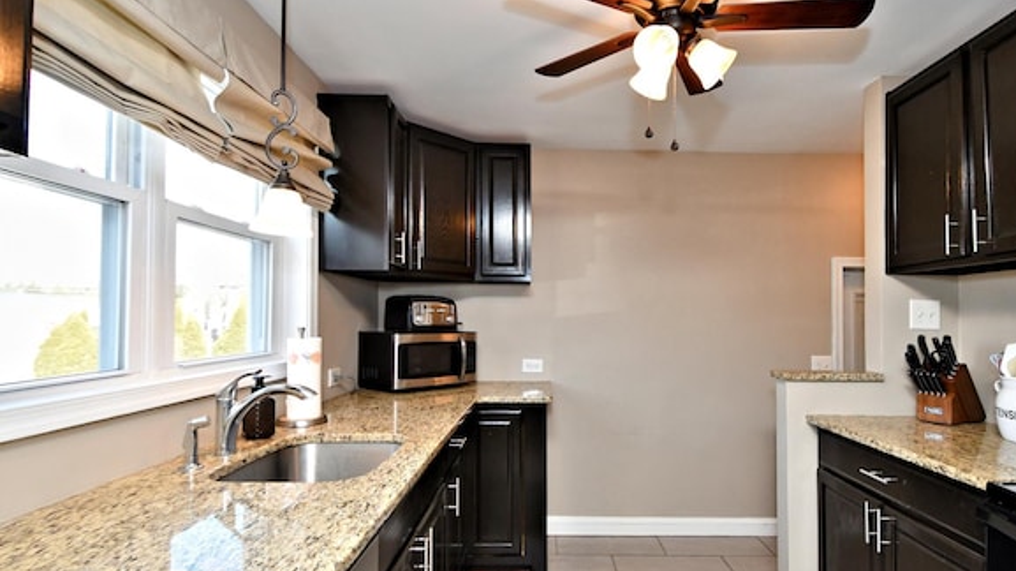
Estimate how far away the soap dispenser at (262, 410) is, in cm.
176.0
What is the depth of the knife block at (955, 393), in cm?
209.4
